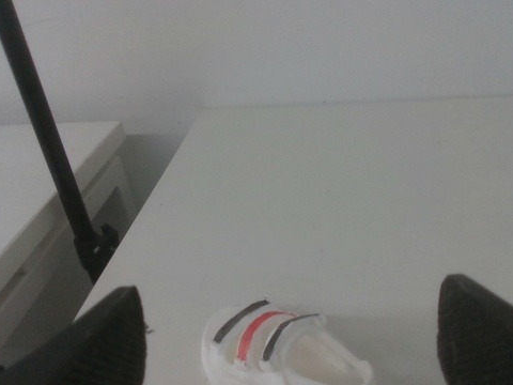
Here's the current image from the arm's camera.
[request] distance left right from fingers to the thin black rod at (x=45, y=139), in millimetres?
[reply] 210 left
